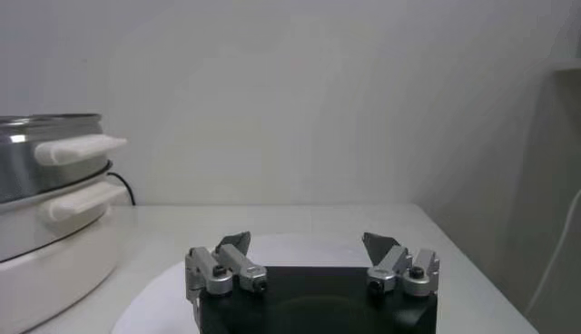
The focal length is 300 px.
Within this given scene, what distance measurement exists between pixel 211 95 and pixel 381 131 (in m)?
0.36

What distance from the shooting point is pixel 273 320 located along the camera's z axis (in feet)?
0.41

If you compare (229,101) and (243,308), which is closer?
(243,308)

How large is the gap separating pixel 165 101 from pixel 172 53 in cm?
9.9

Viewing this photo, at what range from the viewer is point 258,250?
44.1cm

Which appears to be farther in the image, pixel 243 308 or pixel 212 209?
pixel 212 209

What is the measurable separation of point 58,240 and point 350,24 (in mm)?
563

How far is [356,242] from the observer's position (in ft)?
1.61

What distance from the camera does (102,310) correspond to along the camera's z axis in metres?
0.35

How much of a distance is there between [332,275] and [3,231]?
0.33 m

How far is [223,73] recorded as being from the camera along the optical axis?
0.61m

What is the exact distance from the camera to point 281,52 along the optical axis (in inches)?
23.12

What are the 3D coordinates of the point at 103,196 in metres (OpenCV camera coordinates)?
(-0.227, 0.031, 0.356)

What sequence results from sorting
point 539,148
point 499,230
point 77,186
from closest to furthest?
point 77,186 < point 539,148 < point 499,230

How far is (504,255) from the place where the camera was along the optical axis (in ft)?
2.19

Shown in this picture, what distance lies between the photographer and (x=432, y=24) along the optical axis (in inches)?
21.86

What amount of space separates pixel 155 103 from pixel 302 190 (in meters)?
0.36

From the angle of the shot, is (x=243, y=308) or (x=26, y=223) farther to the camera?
(x=26, y=223)

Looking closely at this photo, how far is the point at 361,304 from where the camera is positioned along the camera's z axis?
0.451 ft

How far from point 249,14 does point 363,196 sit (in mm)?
433

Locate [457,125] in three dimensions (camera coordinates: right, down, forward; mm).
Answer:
(327, -90, 600)

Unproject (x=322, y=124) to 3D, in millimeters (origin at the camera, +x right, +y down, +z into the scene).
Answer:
(59, -94, 617)

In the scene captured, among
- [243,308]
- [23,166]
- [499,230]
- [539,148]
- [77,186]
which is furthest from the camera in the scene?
[499,230]
